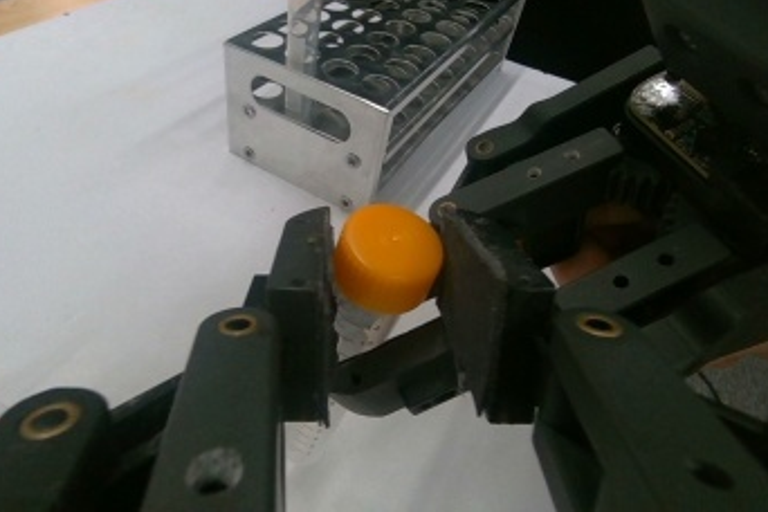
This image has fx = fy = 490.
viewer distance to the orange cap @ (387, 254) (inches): 3.7
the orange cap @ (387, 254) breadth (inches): 0.8
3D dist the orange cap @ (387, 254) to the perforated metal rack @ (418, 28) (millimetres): 245
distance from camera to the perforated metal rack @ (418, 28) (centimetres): 29.5
